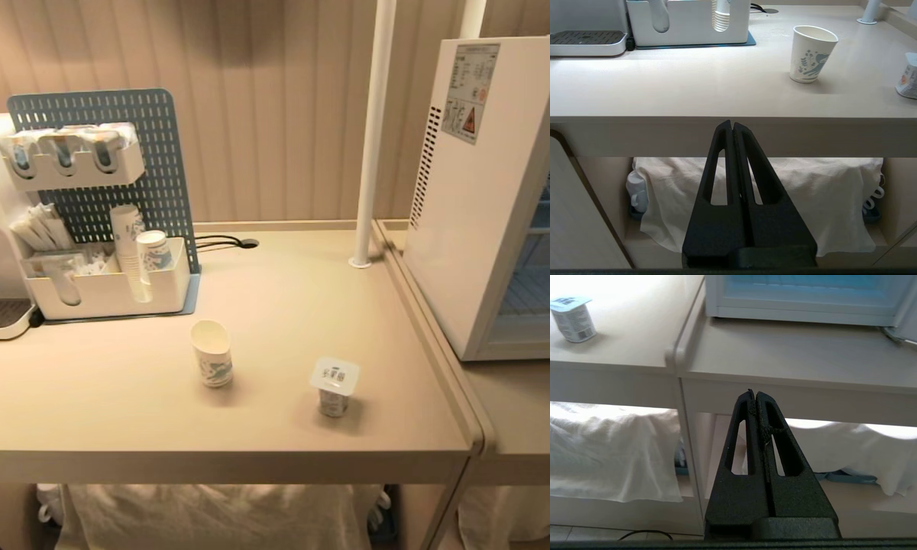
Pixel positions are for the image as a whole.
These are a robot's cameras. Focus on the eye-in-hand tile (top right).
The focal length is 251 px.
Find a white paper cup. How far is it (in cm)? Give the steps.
Pixel: (812, 54)
Opposite edges: (812, 82), (816, 26)
Apparent span = √((816 − 812)² + (82 − 26)²) = 56 px
Real span ≈ 10.1 cm
Depth = focal length × real span / apparent span = 251 × 10.1 / 56 = 45.3 cm
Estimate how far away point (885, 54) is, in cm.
58.2
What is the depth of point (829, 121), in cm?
40.6
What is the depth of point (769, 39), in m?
0.653
